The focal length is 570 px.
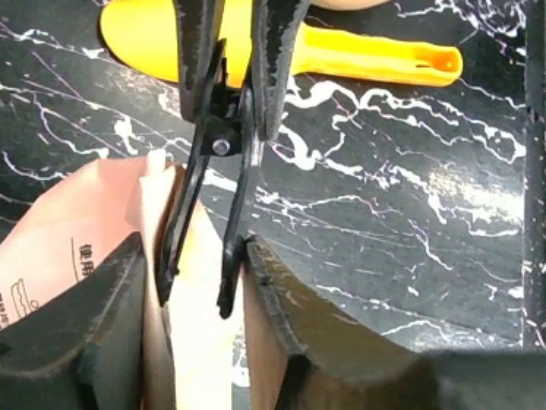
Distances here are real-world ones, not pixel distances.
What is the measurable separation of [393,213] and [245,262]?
259 millimetres

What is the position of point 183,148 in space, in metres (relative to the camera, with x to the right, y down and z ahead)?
(-0.051, -0.032, 0.320)

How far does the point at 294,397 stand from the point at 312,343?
0.018m

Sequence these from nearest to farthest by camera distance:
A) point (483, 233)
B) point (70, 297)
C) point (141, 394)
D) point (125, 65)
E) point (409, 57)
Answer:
1. point (70, 297)
2. point (141, 394)
3. point (125, 65)
4. point (409, 57)
5. point (483, 233)

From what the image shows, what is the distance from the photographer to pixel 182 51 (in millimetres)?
131

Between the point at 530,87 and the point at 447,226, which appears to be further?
the point at 530,87

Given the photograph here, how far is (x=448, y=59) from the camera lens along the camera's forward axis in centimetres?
38.9

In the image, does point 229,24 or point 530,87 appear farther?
point 530,87

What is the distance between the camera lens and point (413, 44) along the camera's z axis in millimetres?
377

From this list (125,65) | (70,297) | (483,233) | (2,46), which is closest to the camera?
(70,297)

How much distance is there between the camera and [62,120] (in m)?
0.291

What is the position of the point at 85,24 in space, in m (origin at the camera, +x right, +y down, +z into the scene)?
(-0.105, -0.102, 0.307)

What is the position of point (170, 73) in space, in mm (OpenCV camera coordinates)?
(-59, -75, 320)

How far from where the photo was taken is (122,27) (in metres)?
0.307

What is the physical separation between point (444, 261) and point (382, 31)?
0.533 ft

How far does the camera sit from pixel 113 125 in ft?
0.995

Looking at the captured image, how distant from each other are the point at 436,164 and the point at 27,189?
0.877 ft

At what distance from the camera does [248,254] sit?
12.8cm

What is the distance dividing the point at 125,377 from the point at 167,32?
0.251 meters

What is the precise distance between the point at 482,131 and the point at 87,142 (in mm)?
284

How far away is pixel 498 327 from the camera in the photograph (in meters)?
0.398

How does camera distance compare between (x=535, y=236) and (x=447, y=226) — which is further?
(x=535, y=236)

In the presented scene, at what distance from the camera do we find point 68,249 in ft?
0.543
